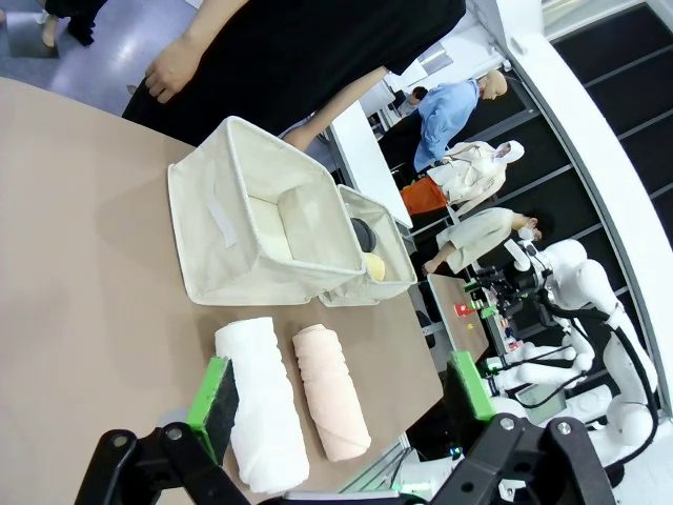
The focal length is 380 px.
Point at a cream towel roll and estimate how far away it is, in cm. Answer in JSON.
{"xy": [334, 409], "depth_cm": 53.7}
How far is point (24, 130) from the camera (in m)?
0.318
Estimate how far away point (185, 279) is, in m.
0.465
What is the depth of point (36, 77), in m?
1.127
